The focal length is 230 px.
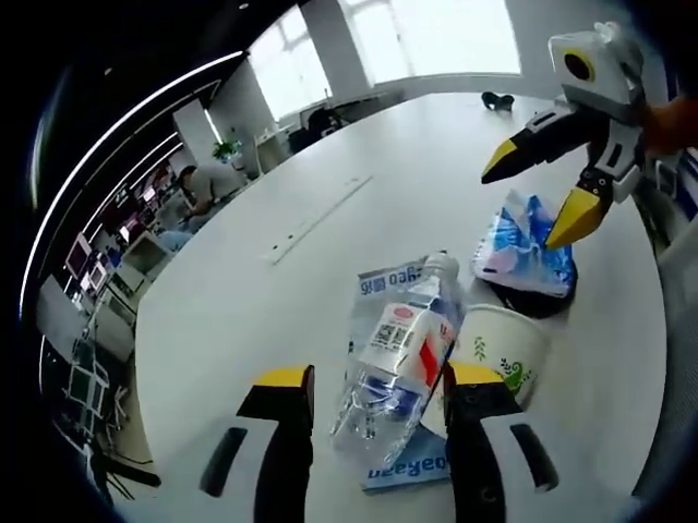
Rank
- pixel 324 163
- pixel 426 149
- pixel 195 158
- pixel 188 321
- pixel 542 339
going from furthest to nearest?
pixel 195 158 > pixel 324 163 > pixel 426 149 > pixel 188 321 > pixel 542 339

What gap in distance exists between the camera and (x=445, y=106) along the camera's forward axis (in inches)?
35.82

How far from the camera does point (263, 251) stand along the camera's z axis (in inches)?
15.80

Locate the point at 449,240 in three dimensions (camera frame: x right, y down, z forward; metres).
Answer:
(0.100, -0.036, 0.281)

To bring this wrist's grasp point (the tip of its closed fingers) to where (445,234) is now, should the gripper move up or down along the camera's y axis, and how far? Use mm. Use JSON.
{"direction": "up", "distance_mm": 95}

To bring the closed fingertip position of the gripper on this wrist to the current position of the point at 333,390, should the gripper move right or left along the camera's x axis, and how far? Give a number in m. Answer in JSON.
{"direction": "left", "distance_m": 0.033}

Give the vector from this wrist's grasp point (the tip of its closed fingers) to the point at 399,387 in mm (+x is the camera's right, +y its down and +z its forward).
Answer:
(20, 21, 2)

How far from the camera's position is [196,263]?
493 millimetres

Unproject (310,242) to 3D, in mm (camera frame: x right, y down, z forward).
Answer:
(-99, -43, 369)

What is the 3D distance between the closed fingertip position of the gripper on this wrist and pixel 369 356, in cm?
2.0

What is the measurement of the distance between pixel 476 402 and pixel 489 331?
0.178 ft

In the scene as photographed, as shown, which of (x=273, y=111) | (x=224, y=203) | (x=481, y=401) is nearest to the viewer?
(x=481, y=401)

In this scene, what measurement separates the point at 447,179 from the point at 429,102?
1070 millimetres

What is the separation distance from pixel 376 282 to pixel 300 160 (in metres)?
0.749

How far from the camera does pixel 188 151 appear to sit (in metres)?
3.446

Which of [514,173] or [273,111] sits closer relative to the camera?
[514,173]

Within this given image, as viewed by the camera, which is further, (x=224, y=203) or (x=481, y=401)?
(x=224, y=203)

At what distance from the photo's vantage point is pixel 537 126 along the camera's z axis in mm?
132

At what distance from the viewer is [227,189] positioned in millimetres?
1578

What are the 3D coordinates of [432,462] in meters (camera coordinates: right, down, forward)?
(0.043, 0.136, 0.116)

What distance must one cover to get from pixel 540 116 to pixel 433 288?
19.2 centimetres

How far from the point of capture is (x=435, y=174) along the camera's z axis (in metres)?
0.407

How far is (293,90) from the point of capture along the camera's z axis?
9.035 feet

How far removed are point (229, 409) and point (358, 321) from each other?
0.636ft

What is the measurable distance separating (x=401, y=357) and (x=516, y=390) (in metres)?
0.074

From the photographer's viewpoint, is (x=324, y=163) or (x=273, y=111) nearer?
(x=324, y=163)

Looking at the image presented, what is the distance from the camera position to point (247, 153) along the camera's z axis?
1768mm
